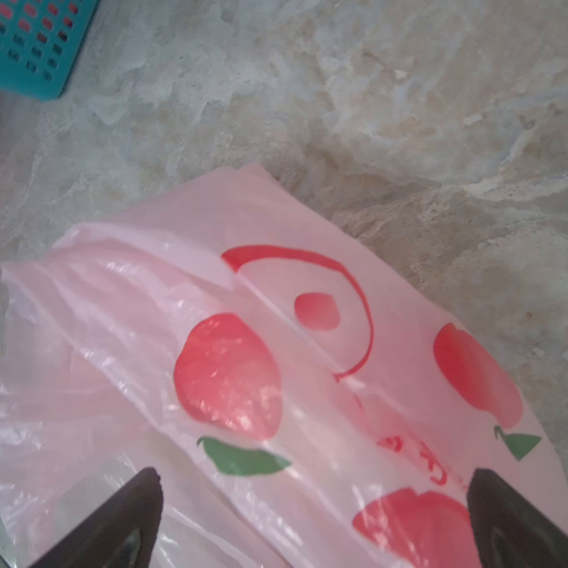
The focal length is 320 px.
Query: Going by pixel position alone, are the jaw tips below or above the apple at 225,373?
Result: Below
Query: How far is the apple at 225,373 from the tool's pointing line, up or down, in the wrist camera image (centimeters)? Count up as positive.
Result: +0.4
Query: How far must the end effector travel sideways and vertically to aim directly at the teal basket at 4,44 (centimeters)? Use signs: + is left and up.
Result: +23.4, +14.1
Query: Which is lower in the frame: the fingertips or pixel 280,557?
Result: Pixel 280,557
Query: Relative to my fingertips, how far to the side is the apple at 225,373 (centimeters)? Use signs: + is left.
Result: +3.8
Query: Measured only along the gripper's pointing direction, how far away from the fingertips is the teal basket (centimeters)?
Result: 22.8
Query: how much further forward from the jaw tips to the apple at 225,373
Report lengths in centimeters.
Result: 4.2
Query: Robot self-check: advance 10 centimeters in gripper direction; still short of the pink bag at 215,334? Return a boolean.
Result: False
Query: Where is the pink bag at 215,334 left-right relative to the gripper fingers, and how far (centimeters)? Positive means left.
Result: +4.2
